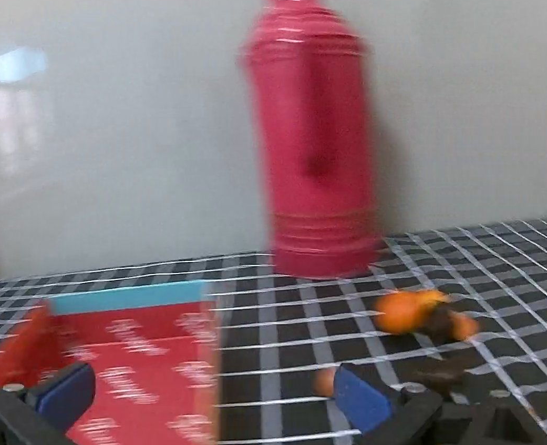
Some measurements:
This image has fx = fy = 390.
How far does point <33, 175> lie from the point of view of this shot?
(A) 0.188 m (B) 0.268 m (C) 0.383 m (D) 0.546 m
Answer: D
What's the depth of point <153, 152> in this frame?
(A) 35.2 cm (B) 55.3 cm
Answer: B
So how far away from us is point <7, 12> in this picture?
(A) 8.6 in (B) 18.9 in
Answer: B
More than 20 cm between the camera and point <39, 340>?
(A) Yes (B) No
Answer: A
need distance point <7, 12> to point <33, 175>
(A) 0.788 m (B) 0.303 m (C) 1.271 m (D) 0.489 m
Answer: B
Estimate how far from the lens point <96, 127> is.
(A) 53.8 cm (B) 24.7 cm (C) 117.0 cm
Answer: A
